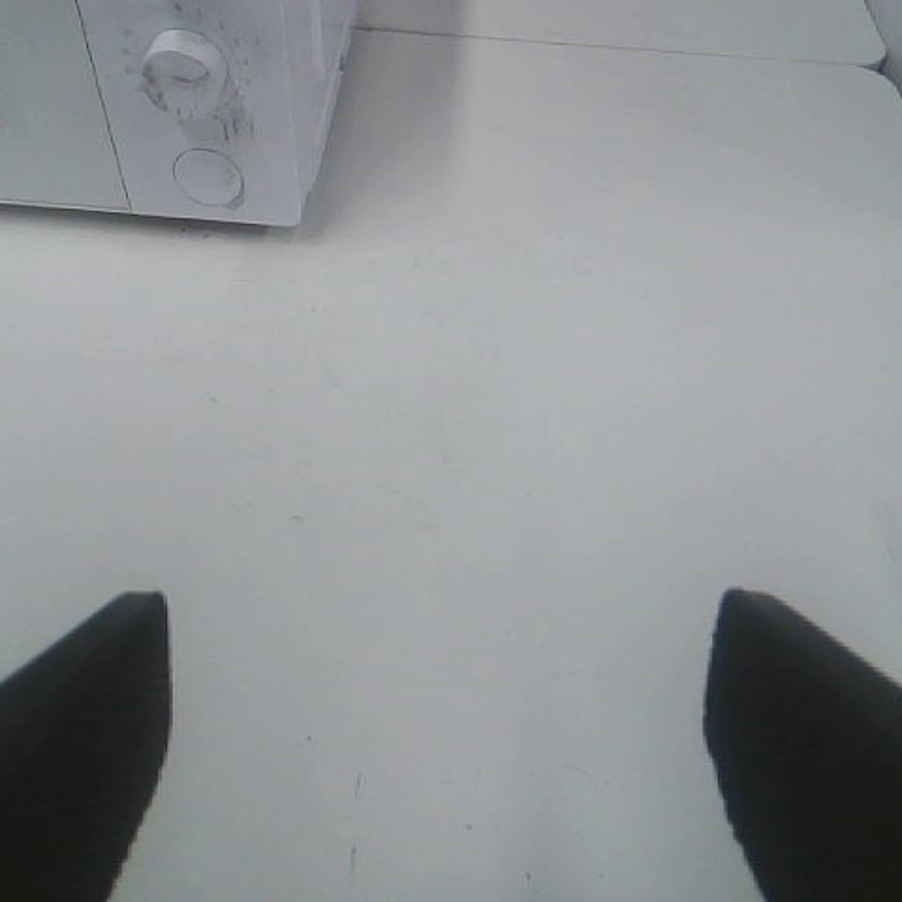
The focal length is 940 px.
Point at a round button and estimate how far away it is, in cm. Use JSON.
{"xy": [207, 173], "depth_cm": 49.2}
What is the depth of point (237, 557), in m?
0.402
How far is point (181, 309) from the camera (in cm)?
49.5
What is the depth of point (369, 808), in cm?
34.0
